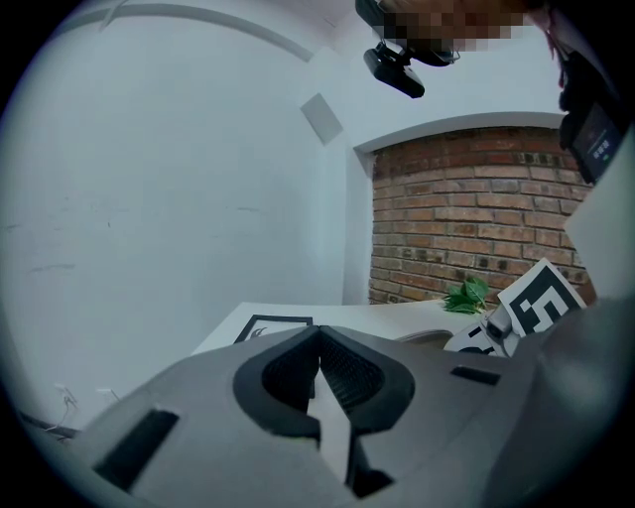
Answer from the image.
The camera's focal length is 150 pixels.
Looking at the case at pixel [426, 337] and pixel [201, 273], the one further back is pixel [201, 273].
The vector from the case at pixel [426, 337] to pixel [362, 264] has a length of 570 millimetres.
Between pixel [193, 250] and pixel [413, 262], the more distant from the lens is pixel [413, 262].
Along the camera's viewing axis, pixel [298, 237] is 654 millimetres out.
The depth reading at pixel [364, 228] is 729 millimetres.
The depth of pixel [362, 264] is 746 millimetres.
